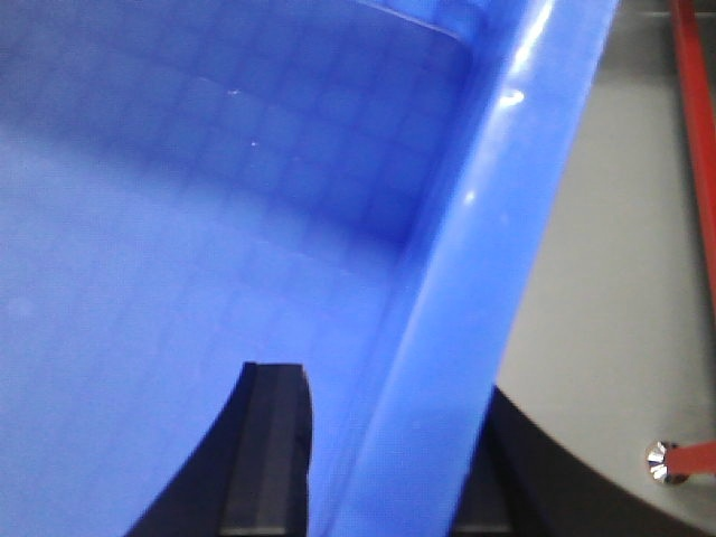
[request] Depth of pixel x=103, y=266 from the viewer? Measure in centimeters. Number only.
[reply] 24.9
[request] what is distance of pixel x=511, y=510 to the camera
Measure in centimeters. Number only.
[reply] 7.4
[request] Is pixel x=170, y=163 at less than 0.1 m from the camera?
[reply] no
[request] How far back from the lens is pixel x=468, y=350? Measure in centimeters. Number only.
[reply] 9.6
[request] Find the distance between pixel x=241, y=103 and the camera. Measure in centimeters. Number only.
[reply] 26.7
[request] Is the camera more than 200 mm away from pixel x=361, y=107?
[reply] yes
